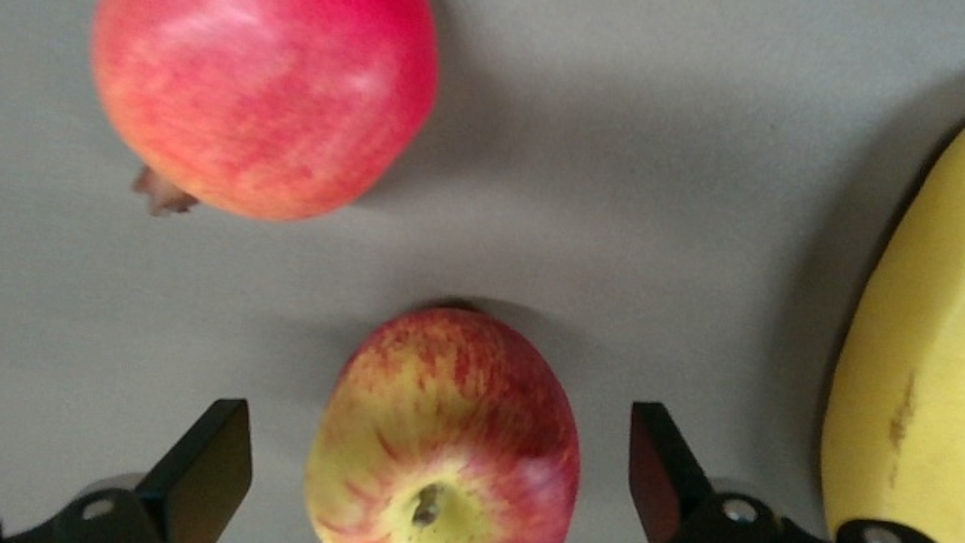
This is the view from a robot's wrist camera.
**Question:** If you cut the photo vertically between the apple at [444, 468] and the banana, would the banana be on the right-hand piece?
Options: no | yes
**Answer:** yes

**Question:** Which answer, left or right, is the mistaken side of the gripper where the banana sits in the camera view?
Options: right | left
**Answer:** left

